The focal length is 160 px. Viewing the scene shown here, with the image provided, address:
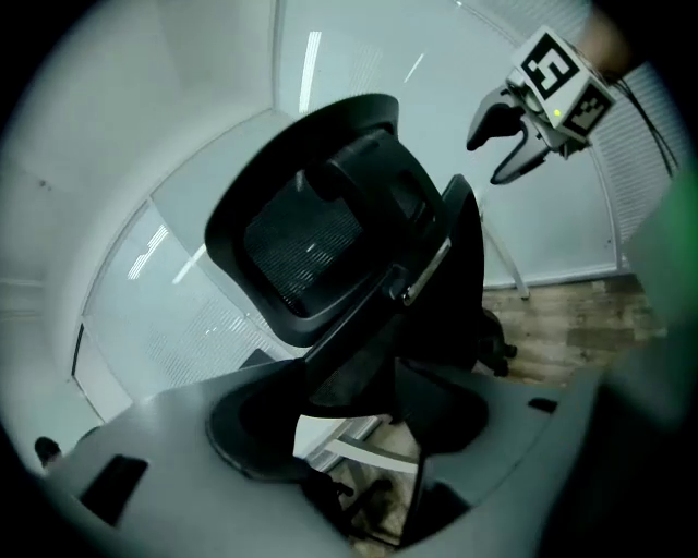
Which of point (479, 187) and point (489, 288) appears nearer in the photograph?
point (479, 187)

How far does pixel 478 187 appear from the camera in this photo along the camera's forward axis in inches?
26.88

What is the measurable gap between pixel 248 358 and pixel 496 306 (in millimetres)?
1717

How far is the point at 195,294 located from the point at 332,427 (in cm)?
104.1

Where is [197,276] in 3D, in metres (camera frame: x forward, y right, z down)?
(0.804, -0.933, -0.016)

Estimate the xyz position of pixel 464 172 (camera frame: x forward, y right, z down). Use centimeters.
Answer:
(68.1, 60.9, -56.7)

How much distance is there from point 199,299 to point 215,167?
952 mm

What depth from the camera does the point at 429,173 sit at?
0.830m

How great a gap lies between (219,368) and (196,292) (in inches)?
19.46

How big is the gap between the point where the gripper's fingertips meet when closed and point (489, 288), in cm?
150.4

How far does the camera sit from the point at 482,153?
538 mm

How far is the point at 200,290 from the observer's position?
2.633 ft

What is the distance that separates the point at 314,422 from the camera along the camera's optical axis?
1.350 ft

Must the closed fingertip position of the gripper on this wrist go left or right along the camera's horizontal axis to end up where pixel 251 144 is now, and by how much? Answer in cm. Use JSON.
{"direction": "left", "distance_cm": 77.2}

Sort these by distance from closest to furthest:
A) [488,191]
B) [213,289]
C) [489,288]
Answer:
[488,191]
[213,289]
[489,288]

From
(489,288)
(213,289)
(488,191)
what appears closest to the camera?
(488,191)

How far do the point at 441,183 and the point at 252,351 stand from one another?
1.512 m

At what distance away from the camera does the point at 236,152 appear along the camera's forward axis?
36.17 inches

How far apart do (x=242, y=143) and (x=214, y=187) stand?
0.454 metres

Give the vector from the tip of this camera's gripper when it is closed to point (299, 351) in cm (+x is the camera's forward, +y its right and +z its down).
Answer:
(82.5, -31.4, 39.1)

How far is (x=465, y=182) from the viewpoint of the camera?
0.240 m

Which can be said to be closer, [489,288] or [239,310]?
[239,310]

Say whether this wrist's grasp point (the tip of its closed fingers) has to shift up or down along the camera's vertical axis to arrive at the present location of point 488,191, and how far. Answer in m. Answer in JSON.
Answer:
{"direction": "up", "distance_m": 0.518}

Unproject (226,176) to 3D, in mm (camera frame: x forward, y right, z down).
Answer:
(891, -871, -731)

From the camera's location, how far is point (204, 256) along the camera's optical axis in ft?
2.703

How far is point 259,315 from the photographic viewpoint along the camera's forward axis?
0.892m
